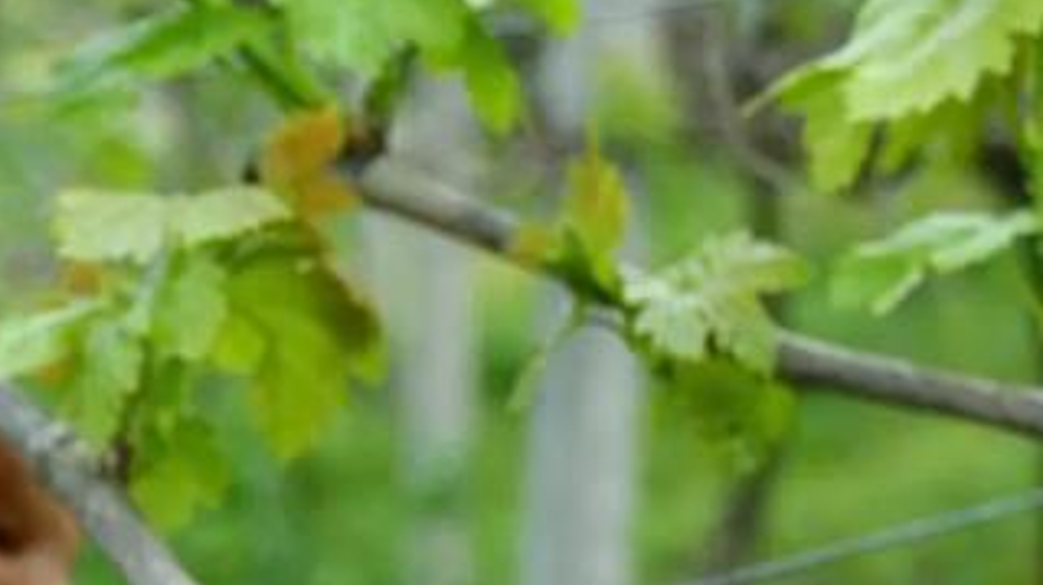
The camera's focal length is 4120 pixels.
Seen from the camera, the green leaf at x=158, y=220 lies at a depth of 116cm.
